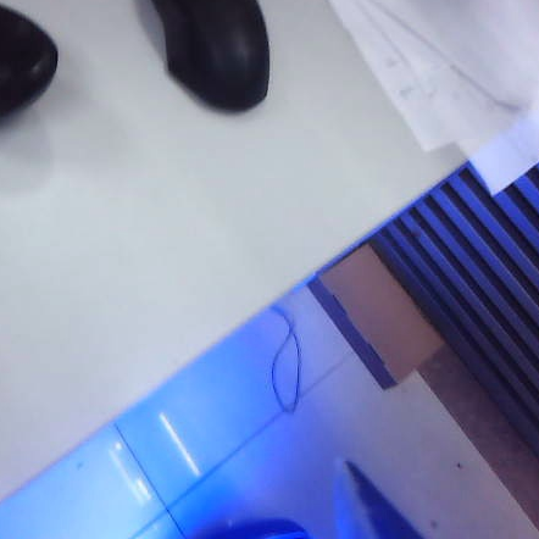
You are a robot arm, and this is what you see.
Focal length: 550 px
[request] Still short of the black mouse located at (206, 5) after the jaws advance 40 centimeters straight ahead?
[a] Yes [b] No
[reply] b
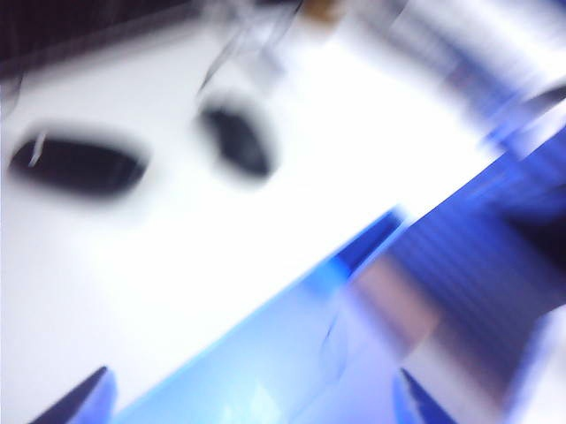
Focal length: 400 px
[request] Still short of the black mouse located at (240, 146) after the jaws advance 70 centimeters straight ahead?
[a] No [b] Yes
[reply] a
